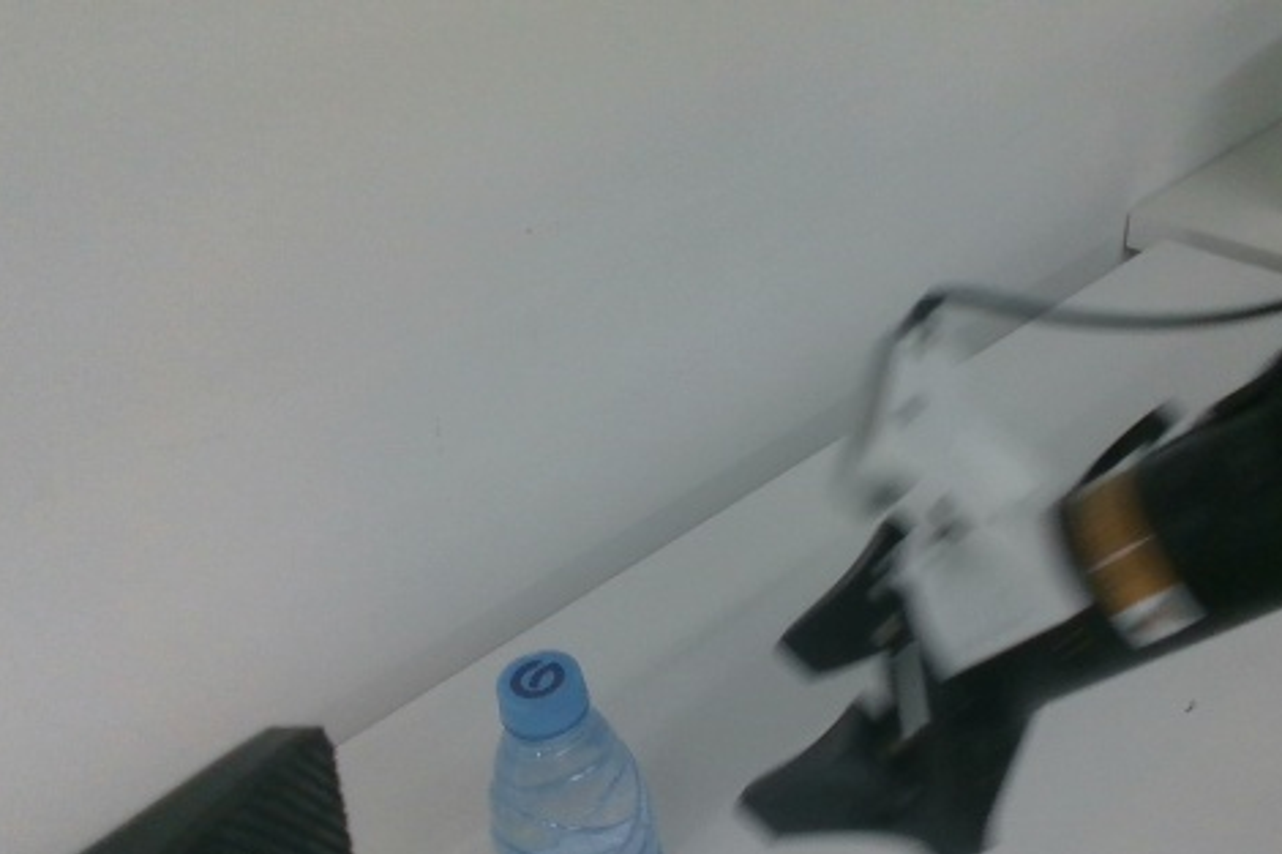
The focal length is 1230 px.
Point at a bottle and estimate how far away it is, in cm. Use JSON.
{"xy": [574, 822], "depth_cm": 46.2}
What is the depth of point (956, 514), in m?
0.345
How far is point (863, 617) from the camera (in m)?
0.448
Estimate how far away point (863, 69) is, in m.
0.732
